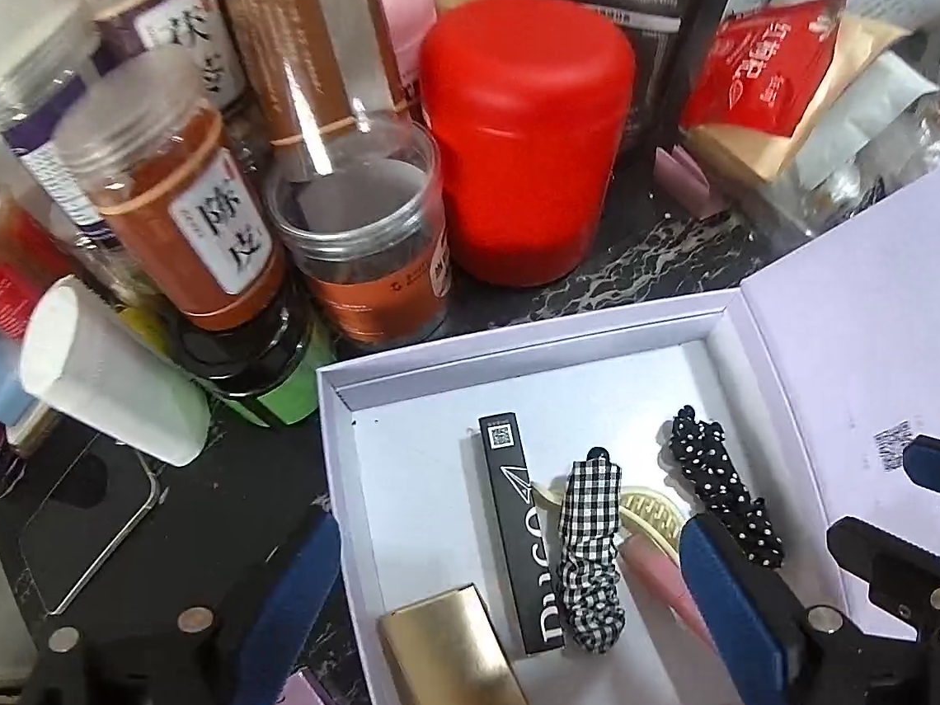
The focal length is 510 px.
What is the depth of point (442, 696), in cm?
18.5
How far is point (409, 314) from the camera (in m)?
0.260
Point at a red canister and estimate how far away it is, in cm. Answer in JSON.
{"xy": [524, 141], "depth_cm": 19.8}
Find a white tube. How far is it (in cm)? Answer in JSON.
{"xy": [110, 370], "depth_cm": 17.8}
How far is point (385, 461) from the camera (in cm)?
26.2
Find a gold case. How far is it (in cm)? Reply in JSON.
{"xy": [464, 692], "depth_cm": 18.6}
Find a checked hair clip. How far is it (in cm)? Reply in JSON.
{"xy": [589, 555], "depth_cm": 21.3}
